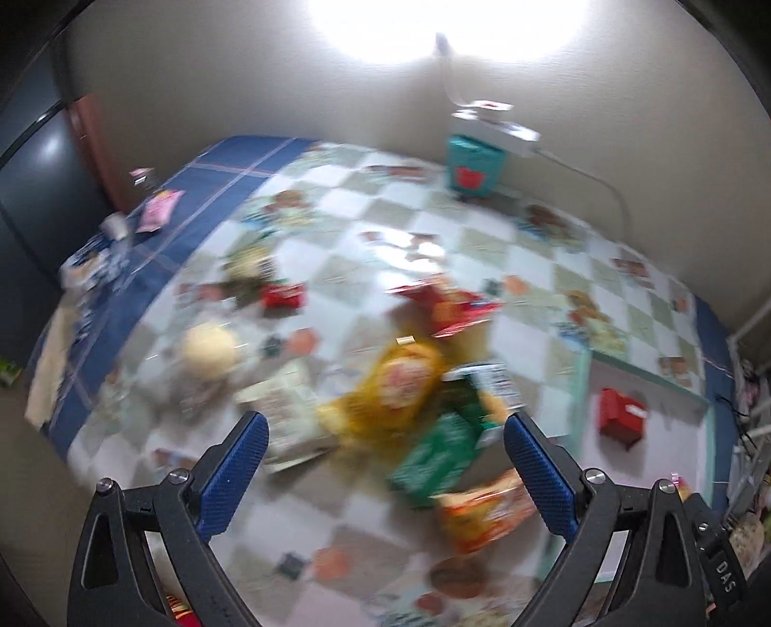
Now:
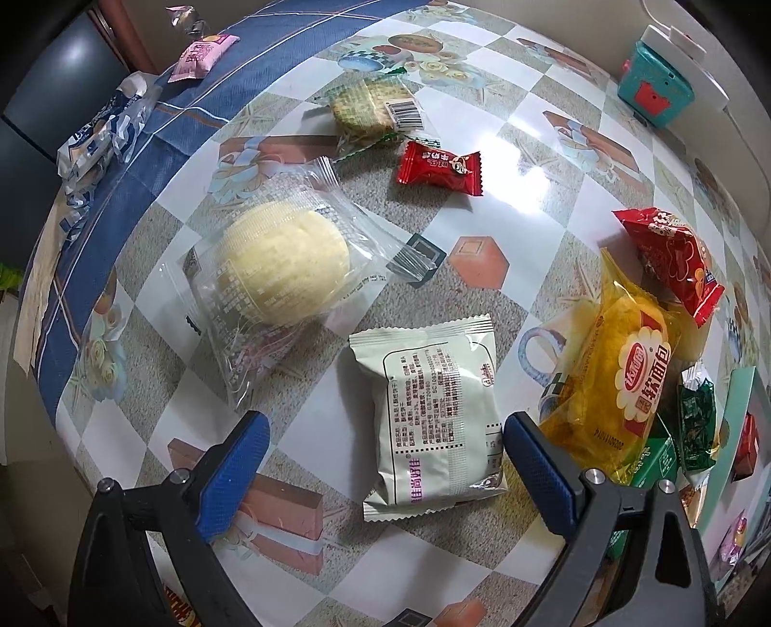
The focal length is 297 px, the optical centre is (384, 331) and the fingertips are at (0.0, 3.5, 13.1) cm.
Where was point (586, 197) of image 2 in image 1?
[379, 286]
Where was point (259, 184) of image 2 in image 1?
[198, 313]
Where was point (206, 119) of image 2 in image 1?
[165, 267]
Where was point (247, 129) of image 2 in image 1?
[191, 277]
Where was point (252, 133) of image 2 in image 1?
[193, 280]
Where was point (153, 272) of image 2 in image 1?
[144, 360]
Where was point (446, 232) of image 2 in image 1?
[287, 329]
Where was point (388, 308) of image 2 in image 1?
[258, 370]
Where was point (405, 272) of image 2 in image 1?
[266, 352]
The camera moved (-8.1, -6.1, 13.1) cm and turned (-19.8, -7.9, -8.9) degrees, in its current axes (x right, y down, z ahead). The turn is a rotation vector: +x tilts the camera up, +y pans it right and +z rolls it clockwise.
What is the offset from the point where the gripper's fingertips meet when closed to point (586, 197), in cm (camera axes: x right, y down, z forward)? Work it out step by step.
Match in image 1: (379, 286)
Lens distortion: too large to triangulate
Estimated depth ≈ 14.6 cm
Right of the camera ≈ 13.2 cm
Down from the camera ≈ -8.7 cm
From the fingertips = (right, down, depth) − fingertips = (13.2, -8.7, 14.6) − (0.0, 3.5, 13.1) = (13.2, -12.2, 1.5) cm
Between the fingers? no
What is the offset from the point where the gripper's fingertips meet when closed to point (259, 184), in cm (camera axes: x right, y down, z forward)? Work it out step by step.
Match in image 1: (198, 313)
Lens distortion: too large to triangulate
Estimated depth ≈ 15.1 cm
Right of the camera ≈ -7.5 cm
Down from the camera ≈ -8.9 cm
From the fingertips = (right, down, depth) − fingertips = (-7.5, -8.9, 15.1) − (0.0, 3.5, 13.1) = (-7.5, -12.4, 2.0) cm
Between the fingers? no
